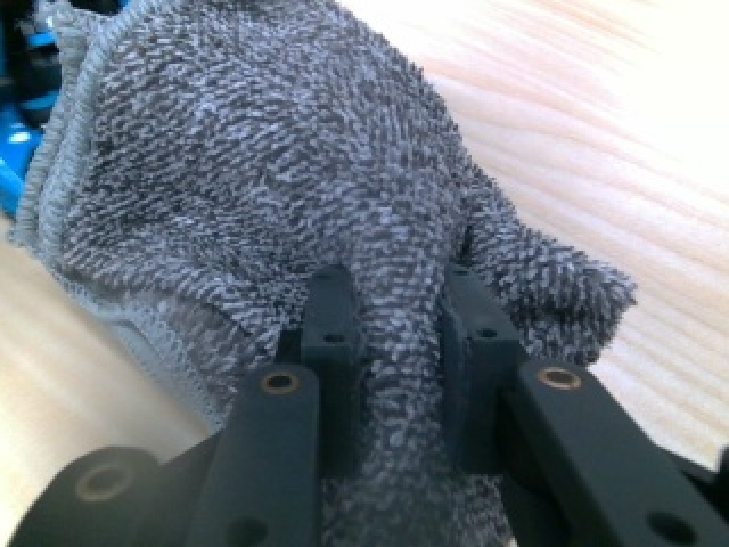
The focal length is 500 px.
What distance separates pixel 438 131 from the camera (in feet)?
0.416

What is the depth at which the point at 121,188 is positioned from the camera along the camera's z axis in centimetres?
10.7

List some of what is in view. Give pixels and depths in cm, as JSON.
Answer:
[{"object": "blue car", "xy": [7, 160], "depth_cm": 14.6}, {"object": "grey terry cloth", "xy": [263, 194], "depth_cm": 10.3}]

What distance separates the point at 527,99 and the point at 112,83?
0.470 feet

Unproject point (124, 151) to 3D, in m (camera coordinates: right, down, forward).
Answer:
(-0.052, -0.026, 0.105)

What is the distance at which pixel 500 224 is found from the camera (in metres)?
0.117

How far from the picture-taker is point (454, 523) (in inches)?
3.34

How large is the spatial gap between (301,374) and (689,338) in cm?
13.7

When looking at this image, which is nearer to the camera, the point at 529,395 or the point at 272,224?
the point at 529,395

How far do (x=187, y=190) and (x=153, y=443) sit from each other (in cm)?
8.2

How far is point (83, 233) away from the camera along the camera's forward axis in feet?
0.341

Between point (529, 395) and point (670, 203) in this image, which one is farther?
point (670, 203)

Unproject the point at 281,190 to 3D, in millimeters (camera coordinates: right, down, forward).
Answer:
(-17, -17, 102)

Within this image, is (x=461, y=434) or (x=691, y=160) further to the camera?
(x=691, y=160)

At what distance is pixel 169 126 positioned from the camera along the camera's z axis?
10.3cm

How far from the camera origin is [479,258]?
10.8cm

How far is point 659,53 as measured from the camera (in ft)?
0.627

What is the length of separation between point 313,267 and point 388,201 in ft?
0.066
